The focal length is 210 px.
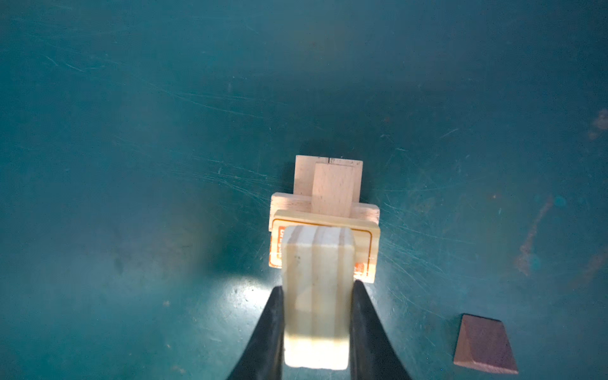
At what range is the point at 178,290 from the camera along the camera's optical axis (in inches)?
7.69

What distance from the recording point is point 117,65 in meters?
0.185

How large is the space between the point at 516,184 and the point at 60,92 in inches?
15.28

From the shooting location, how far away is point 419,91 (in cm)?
15.9

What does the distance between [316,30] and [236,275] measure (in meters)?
0.200

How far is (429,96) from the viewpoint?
0.159m

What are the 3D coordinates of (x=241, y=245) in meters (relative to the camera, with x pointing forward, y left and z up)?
(0.185, 0.056, -0.057)

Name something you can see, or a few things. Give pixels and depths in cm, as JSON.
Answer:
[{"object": "pale striped bar", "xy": [317, 263], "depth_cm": 8.1}, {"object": "dark reddish-brown cube", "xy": [484, 345], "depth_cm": 15.6}]

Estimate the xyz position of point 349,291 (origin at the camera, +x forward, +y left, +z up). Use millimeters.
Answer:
(83, -17, -42)

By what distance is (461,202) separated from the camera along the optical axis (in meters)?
0.162

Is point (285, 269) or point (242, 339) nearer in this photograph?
point (285, 269)

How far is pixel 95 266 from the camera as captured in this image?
0.203m

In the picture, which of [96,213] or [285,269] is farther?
[96,213]

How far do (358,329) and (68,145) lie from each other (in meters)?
0.278

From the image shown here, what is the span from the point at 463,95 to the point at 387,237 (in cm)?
11.4

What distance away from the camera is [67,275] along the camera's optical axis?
0.682ft

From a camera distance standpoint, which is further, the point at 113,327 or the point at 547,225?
the point at 113,327

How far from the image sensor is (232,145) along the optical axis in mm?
179
